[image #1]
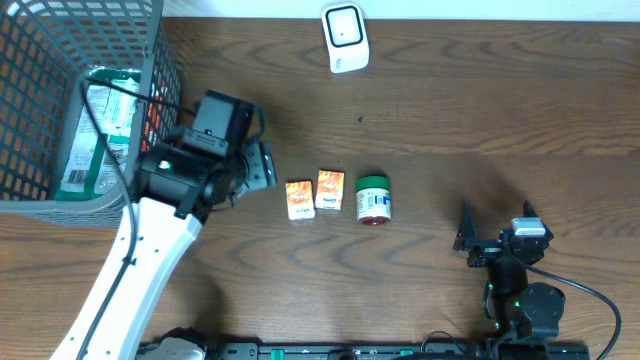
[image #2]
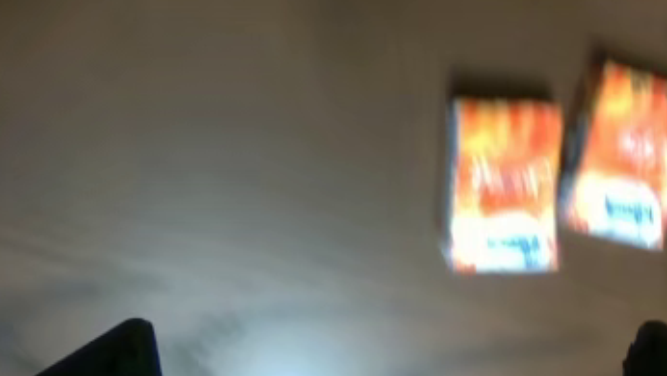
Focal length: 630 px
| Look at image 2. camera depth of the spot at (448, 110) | 12.0 in |
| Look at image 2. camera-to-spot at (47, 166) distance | 11.9 in |
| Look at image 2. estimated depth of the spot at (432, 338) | 12.6 in |
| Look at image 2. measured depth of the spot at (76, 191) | 11.9 in |
